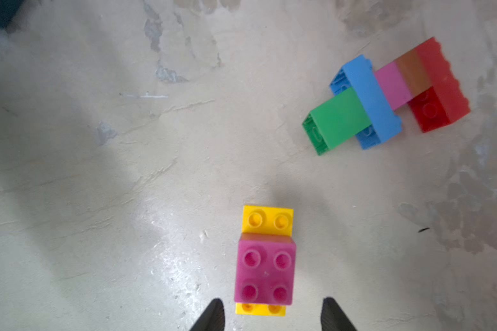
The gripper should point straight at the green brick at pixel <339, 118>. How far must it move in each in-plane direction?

Approximately 50 mm right and 60 mm up.

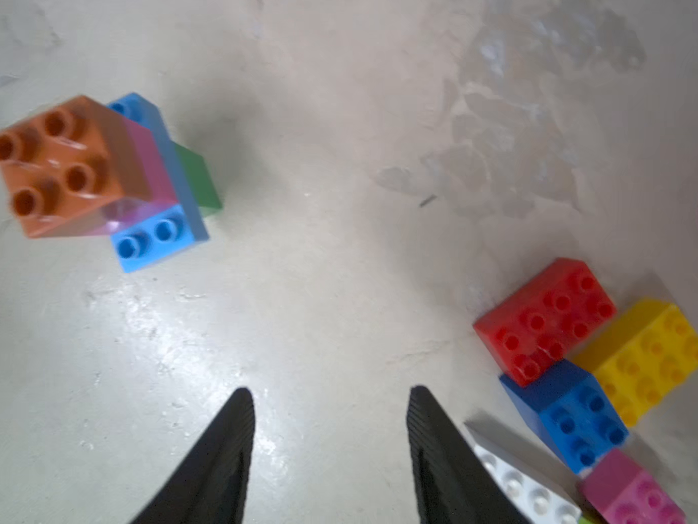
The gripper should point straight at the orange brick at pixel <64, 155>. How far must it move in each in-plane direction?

Approximately 80 mm left and 58 mm up.

